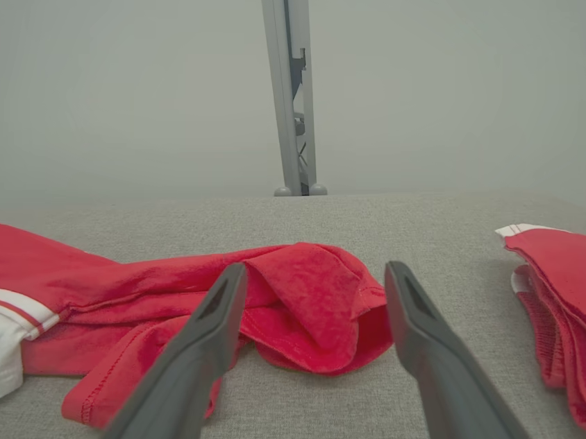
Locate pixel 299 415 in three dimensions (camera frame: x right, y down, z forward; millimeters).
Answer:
(4, 117, 197)

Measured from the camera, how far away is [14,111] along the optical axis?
703 millimetres

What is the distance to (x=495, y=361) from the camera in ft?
0.708

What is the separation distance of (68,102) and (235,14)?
36.8cm

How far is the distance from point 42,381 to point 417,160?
0.675 metres

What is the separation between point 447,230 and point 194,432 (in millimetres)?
339

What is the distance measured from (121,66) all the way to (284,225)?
0.493 m

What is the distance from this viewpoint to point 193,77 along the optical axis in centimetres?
65.2

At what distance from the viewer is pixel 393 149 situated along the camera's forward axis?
2.275 feet

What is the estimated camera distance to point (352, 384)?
0.209 meters

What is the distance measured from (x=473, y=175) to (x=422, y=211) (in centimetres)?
38.7

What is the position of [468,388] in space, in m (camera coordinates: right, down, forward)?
(0.034, 0.033, 0.062)

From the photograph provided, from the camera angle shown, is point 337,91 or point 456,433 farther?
point 337,91

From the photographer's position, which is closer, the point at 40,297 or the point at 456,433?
the point at 456,433

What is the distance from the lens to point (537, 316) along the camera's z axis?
0.760ft

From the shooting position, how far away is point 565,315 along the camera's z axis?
191 millimetres

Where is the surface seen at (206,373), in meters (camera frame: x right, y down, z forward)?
(-0.019, 0.033, 0.073)

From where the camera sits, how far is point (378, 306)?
188 millimetres

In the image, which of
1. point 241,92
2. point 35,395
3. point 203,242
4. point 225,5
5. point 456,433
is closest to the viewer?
point 456,433

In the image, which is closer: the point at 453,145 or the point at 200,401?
the point at 200,401

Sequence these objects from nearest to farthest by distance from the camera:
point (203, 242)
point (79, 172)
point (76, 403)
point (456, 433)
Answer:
point (456, 433) < point (76, 403) < point (203, 242) < point (79, 172)

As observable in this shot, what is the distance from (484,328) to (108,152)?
2.475 feet

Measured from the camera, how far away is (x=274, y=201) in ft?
1.473
